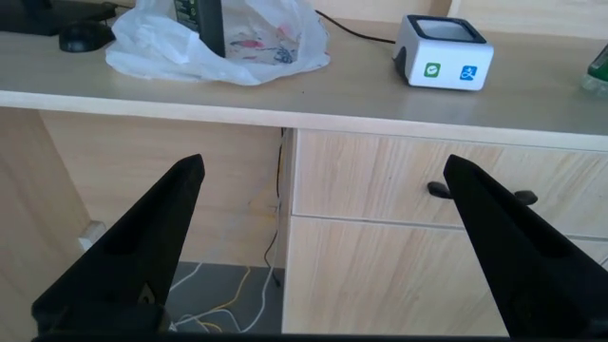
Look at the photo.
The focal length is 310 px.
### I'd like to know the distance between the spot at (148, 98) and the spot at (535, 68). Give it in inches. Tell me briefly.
The distance from the spot at (148, 98) to the spot at (535, 68) is 22.0 in.

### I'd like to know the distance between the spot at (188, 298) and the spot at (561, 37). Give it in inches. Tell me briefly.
The distance from the spot at (188, 298) to the spot at (561, 37) is 51.0 in.

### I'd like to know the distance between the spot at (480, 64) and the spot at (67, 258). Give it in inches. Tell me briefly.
The distance from the spot at (480, 64) to the spot at (67, 258) is 50.0 in.

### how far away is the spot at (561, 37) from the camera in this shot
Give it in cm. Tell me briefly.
The spot at (561, 37) has a depth from the camera of 66.4 cm.

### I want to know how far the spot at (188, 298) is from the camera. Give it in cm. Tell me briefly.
The spot at (188, 298) is at a depth of 111.0 cm.

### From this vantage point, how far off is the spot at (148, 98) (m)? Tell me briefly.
Along the camera's viewing axis, the spot at (148, 98) is 0.338 m out.

